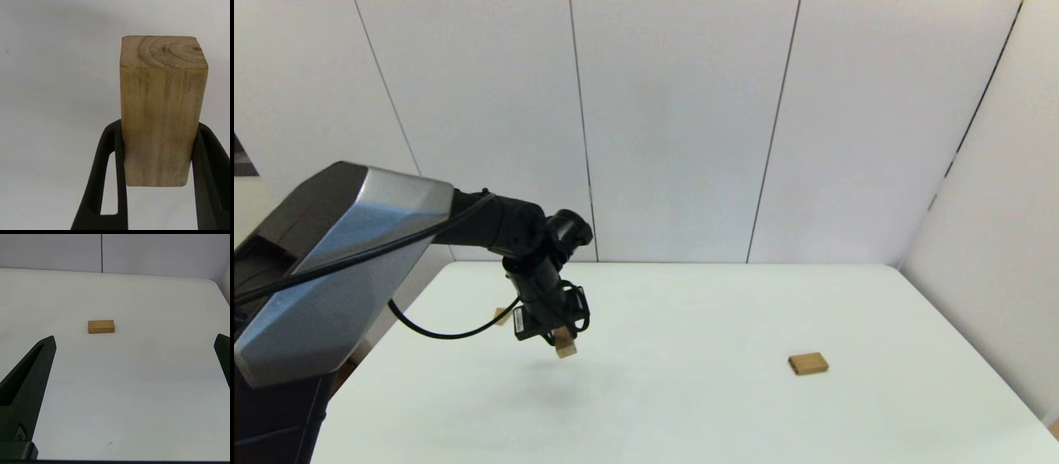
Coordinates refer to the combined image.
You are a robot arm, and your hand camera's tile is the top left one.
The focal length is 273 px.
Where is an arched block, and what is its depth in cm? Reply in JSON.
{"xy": [163, 107], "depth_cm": 9.7}
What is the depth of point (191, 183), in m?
0.271
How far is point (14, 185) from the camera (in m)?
0.242
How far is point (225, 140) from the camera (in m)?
0.249
